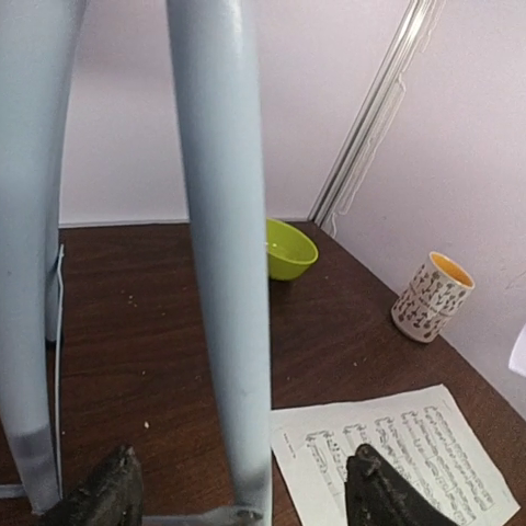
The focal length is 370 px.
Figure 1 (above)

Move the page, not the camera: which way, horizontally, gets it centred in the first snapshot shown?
left
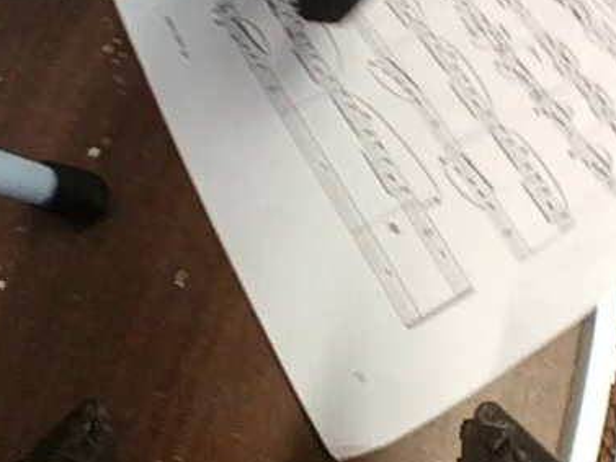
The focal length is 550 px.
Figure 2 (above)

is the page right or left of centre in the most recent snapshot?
right
